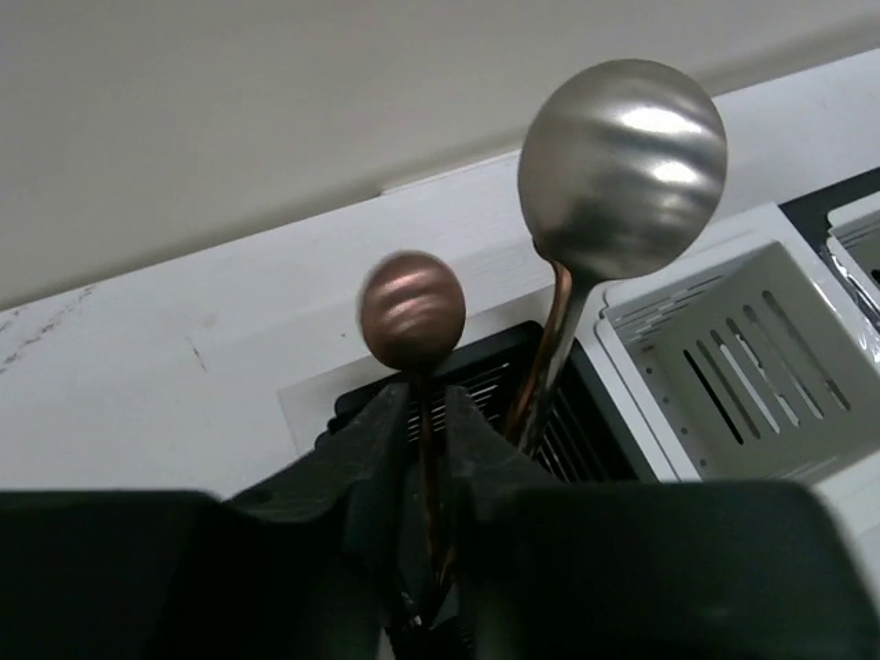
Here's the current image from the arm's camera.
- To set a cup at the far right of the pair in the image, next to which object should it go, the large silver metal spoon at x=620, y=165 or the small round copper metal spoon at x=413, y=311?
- the large silver metal spoon
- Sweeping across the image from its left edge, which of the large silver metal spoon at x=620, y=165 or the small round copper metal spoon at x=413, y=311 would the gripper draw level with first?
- the small round copper metal spoon
